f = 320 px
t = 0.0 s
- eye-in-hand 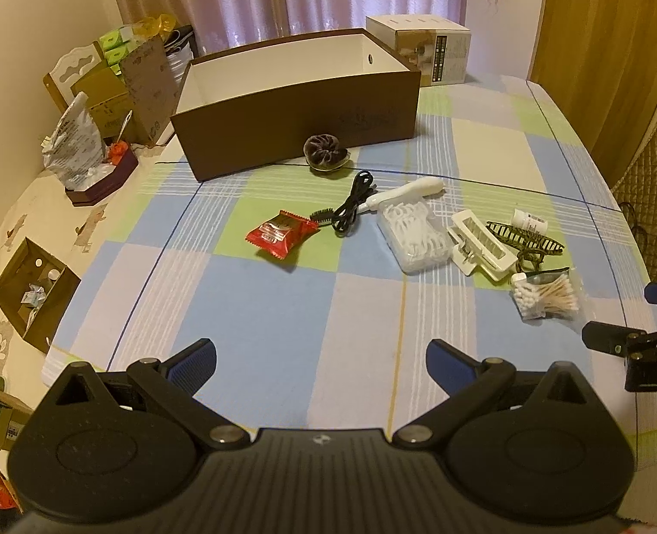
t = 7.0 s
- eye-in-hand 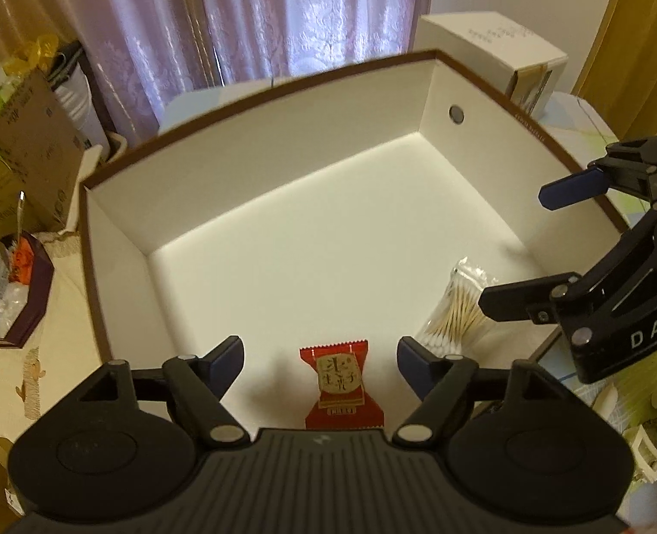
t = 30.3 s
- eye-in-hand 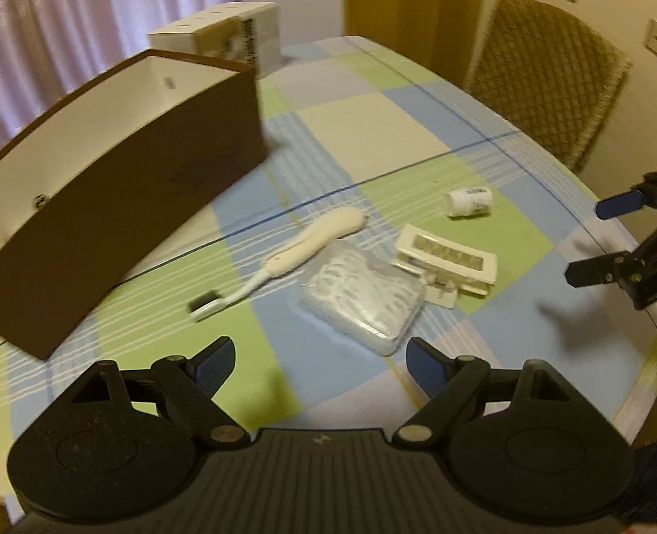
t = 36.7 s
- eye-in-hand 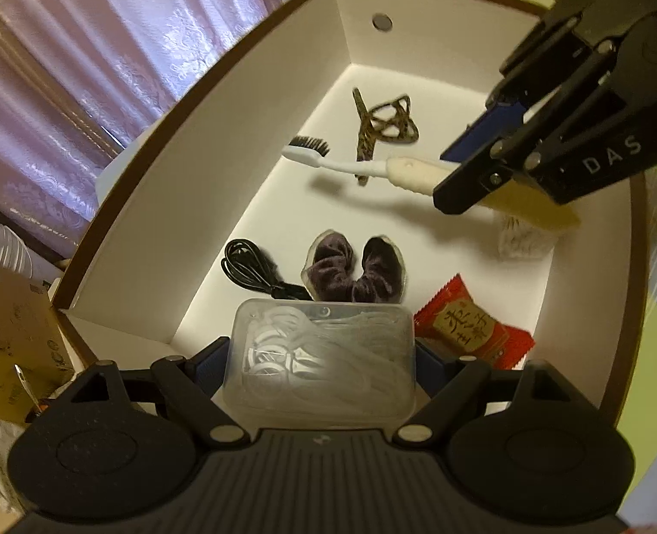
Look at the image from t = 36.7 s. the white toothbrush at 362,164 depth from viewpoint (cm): 17.5
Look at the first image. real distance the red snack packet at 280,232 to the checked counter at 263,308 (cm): 7.9
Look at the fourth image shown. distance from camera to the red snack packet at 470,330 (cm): 16.8
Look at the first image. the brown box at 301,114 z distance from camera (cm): 38.8
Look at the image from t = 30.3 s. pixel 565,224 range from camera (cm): 29.9
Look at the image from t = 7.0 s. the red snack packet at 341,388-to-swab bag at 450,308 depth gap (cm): 3.3
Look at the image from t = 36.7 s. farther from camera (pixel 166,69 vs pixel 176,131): pixel 166,69
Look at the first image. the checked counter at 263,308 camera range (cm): 31.1
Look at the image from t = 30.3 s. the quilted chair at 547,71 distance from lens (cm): 57.7
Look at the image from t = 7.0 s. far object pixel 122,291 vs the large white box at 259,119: large white box at 259,119
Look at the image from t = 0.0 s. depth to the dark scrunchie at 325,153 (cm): 40.0
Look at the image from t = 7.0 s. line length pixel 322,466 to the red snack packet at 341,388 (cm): 16.6
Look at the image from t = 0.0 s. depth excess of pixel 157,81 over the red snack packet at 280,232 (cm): 73.5
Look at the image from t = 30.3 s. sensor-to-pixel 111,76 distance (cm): 31.0
